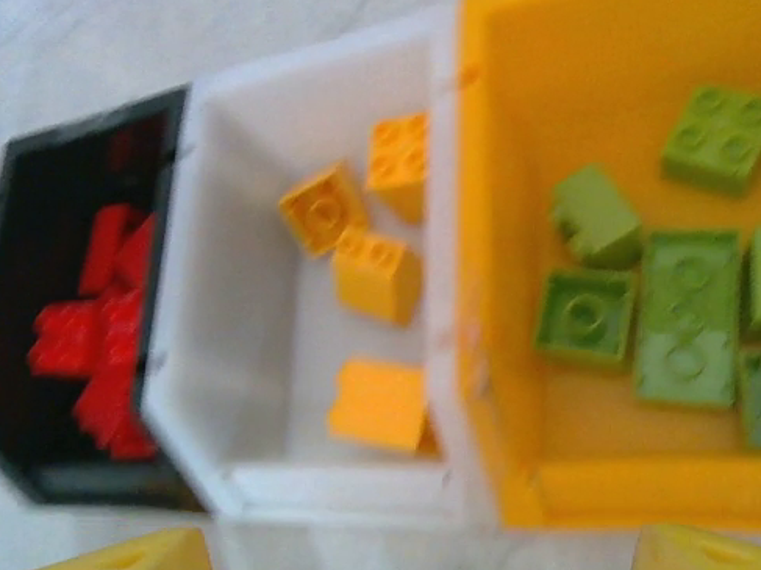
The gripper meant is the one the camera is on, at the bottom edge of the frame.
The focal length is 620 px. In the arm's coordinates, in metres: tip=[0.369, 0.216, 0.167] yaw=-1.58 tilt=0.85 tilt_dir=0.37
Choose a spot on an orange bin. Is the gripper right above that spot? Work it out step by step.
Orange bin: at (668, 489)
Going straight down, the gripper lands at: (576, 537)
Error right in the picture ≈ 0.035 m
Error up in the picture ≈ 0.014 m
Picture right, in the arm's axes = (cos(yaw), sin(yaw)) = (cos(-1.58), sin(-1.58)) = (-0.009, -1.000)
Picture up, in the arm's axes = (-sin(yaw), cos(yaw)) = (1.000, -0.009)
Move = error right × picture right + error up × picture up = 0.035 × (-0.009, -1.000) + 0.014 × (1.000, -0.009) = (0.014, -0.035) m
Target = tip + move = (0.369, 0.216) + (0.014, -0.035) = (0.383, 0.181) m
Distance to move = √(0.014² + (-0.035)²) = 0.038 m
Lined up (within 0.02 m)? 0.038 ≥ 0.02, so no
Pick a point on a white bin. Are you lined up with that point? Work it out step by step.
White bin: at (253, 363)
Going straight down, the gripper lands at: (576, 537)
Error right in the picture ≈ -0.126 m
Error up in the picture ≈ 0.072 m
Picture right, in the arm's axes = (cos(yaw), sin(yaw)) = (cos(-1.58), sin(-1.58)) = (-0.009, -1.000)
Picture up, in the arm's axes = (-sin(yaw), cos(yaw)) = (1.000, -0.009)
Move = error right × picture right + error up × picture up = -0.126 × (-0.009, -1.000) + 0.072 × (1.000, -0.009) = (0.073, 0.125) m
Target = tip + move = (0.369, 0.216) + (0.073, 0.125) = (0.442, 0.341) m
Distance to move = √(0.073² + 0.125²) = 0.145 m
Lined up (within 0.02 m)? 0.145 ≥ 0.02, so no
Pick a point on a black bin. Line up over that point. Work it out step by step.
Black bin: at (21, 231)
Going straight down, the gripper lands at: (576, 537)
Error right in the picture ≈ -0.244 m
Error up in the picture ≈ 0.143 m
Picture right, in the arm's axes = (cos(yaw), sin(yaw)) = (cos(-1.58), sin(-1.58)) = (-0.009, -1.000)
Picture up, in the arm's axes = (-sin(yaw), cos(yaw)) = (1.000, -0.009)
Move = error right × picture right + error up × picture up = -0.244 × (-0.009, -1.000) + 0.143 × (1.000, -0.009) = (0.145, 0.243) m
Target = tip + move = (0.369, 0.216) + (0.145, 0.243) = (0.514, 0.459) m
Distance to move = √(0.145² + 0.243²) = 0.283 m
Already lined up (within 0.02 m)? 0.283 ≥ 0.02, so no
